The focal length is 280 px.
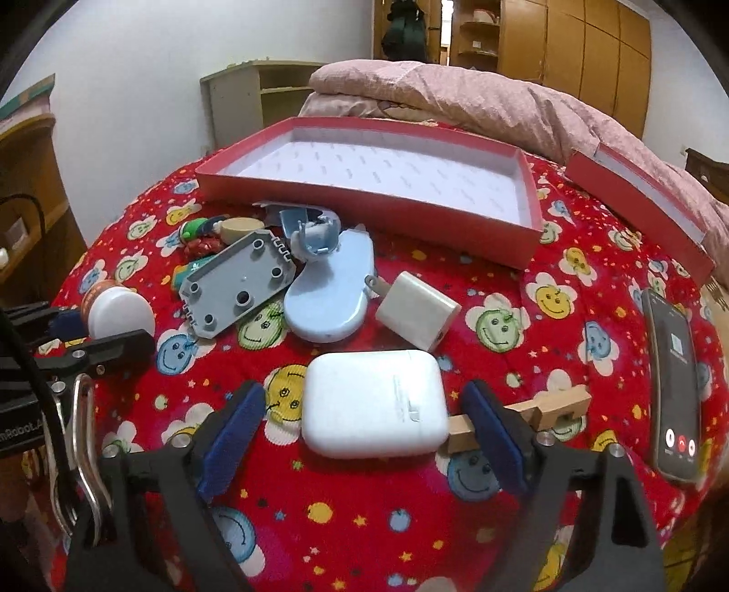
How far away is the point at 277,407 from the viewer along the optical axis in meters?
0.112

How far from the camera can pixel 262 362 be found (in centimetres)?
12.5

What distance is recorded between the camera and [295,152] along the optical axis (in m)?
0.285

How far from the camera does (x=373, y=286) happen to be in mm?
136

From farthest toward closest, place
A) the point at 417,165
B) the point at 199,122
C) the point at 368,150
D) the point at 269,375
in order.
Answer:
the point at 199,122 > the point at 368,150 > the point at 417,165 > the point at 269,375

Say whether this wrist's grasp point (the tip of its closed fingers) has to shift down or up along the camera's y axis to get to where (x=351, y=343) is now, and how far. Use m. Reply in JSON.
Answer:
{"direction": "up", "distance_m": 0.019}

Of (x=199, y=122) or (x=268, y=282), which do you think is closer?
(x=268, y=282)

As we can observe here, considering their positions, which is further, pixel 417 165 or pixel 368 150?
pixel 368 150

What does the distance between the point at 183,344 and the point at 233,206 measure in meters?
0.136

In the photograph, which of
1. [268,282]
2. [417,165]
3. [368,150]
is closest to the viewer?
[268,282]

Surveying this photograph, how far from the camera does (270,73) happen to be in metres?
1.052

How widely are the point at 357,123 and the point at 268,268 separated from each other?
0.238m

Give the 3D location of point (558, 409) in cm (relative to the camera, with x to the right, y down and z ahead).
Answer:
(8.3, 4.4, 9.4)

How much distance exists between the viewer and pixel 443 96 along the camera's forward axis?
1.837ft

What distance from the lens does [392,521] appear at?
83mm

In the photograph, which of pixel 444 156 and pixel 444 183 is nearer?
pixel 444 183

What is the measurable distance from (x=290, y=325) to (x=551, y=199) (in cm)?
26.5

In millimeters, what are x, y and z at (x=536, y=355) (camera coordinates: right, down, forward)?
(89, 26, 125)

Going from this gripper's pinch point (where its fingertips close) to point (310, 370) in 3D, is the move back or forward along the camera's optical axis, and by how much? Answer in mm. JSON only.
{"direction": "back", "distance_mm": 23}

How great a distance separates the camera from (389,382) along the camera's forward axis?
10.0 cm

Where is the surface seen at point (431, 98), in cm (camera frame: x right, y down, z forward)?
(17.4, -54.0, 56.6)

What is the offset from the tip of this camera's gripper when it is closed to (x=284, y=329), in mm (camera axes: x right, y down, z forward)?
(-41, -25, 7)

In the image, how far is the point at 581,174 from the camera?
0.279 meters

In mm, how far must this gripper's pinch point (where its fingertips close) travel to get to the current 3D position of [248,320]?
69

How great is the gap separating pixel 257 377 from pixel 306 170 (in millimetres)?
210

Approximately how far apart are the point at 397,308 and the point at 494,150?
243 millimetres
